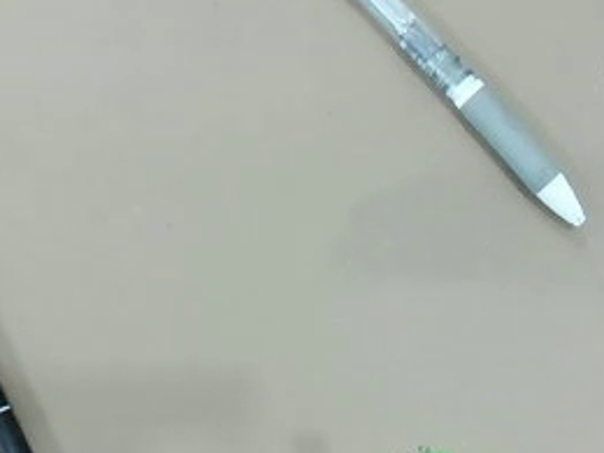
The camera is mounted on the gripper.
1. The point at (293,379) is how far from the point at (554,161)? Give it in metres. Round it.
0.10 metres
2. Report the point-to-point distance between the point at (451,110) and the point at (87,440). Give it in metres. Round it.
0.15 metres
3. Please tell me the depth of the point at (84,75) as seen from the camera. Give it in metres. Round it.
0.25 metres
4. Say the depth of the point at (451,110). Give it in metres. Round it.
0.26 metres
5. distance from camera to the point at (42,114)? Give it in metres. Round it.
0.25 metres
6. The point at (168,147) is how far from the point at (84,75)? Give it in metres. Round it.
0.04 metres
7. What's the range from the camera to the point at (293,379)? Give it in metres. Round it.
0.24 metres
